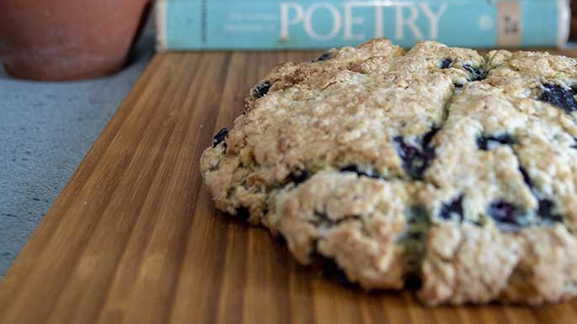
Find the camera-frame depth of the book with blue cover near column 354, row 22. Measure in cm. About 60.0 cm from the camera.
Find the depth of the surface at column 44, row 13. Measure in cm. About 55.1 cm from the camera.
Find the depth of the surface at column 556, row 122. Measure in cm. About 40.6 cm from the camera.
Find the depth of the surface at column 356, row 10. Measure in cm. About 60.0 cm from the camera.
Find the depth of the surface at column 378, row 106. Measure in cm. About 41.1 cm from the camera.
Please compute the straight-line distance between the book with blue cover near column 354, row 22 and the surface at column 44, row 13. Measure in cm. approx 16.8 cm
